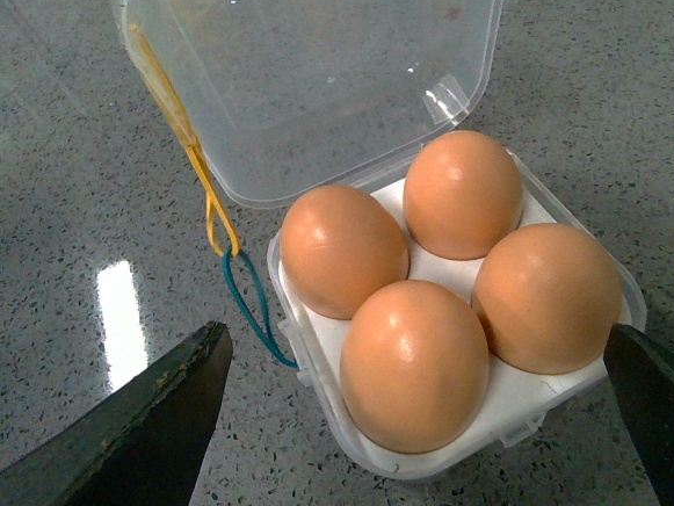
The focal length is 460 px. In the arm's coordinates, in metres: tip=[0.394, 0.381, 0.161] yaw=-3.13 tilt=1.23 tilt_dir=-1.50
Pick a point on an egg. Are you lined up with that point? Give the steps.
Egg: pixel (417, 360)
Where the gripper would land if lowered straight down: (413, 365)
Error right in the picture ~ 0.000 m
Error up in the picture ~ 0.002 m
Picture right, in the arm's axes = (cos(yaw), sin(yaw)) = (cos(-3.13), sin(-3.13)) = (-1.000, -0.012)
Picture up, in the arm's axes = (-sin(yaw), cos(yaw)) = (0.012, -1.000)
Move = error right * picture right + error up * picture up = 0.000 * (-1.000, -0.012) + 0.002 * (0.012, -1.000) = (0.000, -0.002) m
New position = tip + move = (0.394, 0.381) + (0.000, -0.002) = (0.394, 0.379) m
Length of the move = sqrt(0.000**2 + (-0.002)**2) = 0.002 m
Lined up (within 0.02 m)? 0.002 < 0.02, so yes
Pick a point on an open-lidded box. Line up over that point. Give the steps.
Open-lidded box: pixel (528, 403)
Where the gripper would land if lowered straight down: (413, 365)
Error right in the picture ~ 0.029 m
Error up in the picture ~ -0.002 m
Picture right, in the arm's axes = (cos(yaw), sin(yaw)) = (cos(-3.13), sin(-3.13)) = (-1.000, -0.012)
Picture up, in the arm's axes = (-sin(yaw), cos(yaw)) = (0.012, -1.000)
Move = error right * picture right + error up * picture up = 0.029 * (-1.000, -0.012) + (-0.002) * (0.012, -1.000) = (-0.029, 0.002) m
New position = tip + move = (0.394, 0.381) + (-0.029, 0.002) = (0.365, 0.383) m
Length of the move = sqrt((-0.029)**2 + 0.002**2) = 0.029 m
Already lined up (within 0.02 m)? 0.029 >= 0.02, so no
